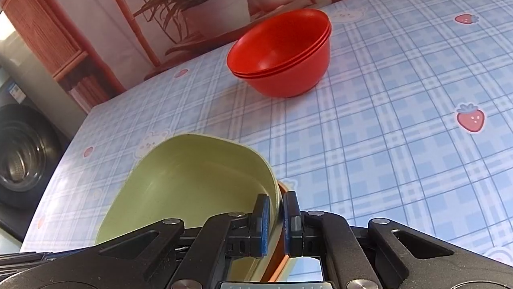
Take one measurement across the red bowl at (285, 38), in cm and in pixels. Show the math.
Actual span ≈ 11.9 cm
Opposite edges: (227, 66), (328, 19)
Apparent span = √((328 − 227)² + (66 − 19)²) = 111 px
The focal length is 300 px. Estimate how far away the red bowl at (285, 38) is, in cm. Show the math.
Distance = focal length × actual span / apparent span = 300 × 11.9 / 111 = 32.2 cm
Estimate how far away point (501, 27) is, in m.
0.26
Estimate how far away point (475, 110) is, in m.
0.21
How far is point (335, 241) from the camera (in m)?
0.08
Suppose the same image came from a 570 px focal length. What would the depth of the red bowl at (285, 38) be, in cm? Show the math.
Distance = focal length × actual span / apparent span = 570 × 11.9 / 111 = 61.1 cm
